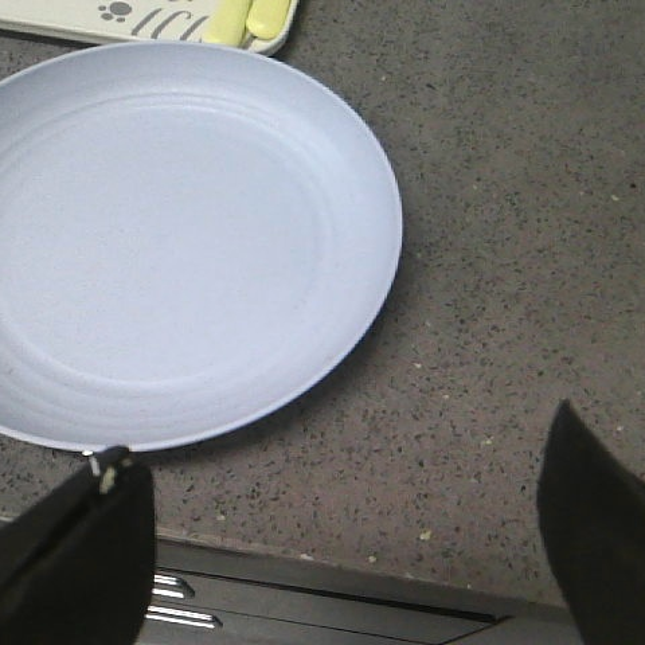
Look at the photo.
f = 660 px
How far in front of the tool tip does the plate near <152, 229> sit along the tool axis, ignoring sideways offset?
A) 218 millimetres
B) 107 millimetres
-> A) 218 millimetres
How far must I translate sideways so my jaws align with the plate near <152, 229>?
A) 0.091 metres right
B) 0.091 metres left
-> B) 0.091 metres left
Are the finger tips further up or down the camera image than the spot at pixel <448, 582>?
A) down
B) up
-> B) up
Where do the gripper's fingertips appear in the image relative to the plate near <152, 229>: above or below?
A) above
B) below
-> B) below
